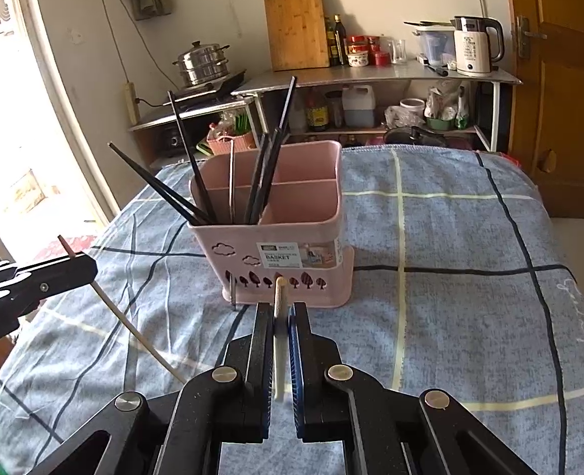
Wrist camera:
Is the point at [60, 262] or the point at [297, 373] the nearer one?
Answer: The point at [297, 373].
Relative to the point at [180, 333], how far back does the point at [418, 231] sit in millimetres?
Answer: 52 mm.
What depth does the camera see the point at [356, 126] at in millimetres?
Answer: 1493 mm.
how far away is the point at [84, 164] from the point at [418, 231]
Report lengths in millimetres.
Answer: 1533 mm.
